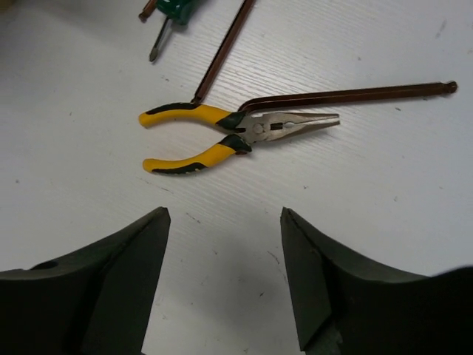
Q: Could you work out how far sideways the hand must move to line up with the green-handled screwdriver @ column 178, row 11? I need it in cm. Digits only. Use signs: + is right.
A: -4.1
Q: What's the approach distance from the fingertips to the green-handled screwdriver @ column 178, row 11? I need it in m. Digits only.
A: 0.169
